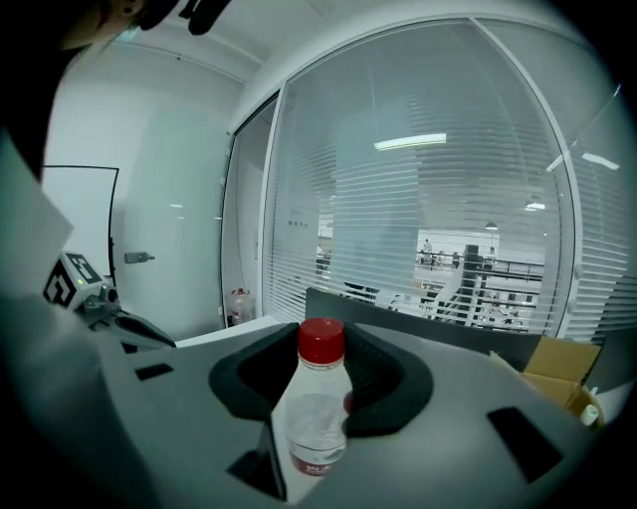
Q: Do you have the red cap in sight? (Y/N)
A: Y
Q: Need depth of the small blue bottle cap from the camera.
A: No small blue bottle cap in this image
